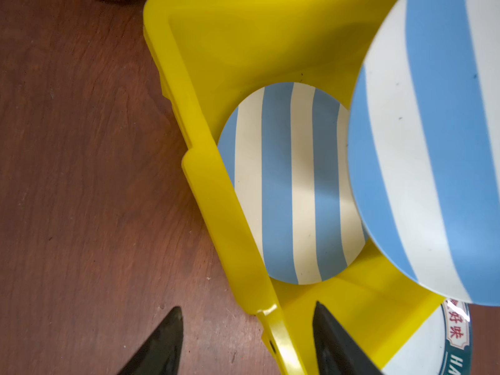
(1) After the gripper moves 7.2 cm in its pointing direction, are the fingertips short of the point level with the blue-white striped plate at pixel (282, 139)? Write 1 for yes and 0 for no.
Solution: 1
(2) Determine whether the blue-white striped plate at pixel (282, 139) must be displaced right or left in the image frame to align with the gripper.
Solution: Left.
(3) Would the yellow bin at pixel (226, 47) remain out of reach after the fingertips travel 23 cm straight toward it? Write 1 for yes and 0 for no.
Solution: 0
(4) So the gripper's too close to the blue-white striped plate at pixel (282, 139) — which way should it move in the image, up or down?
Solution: Down.
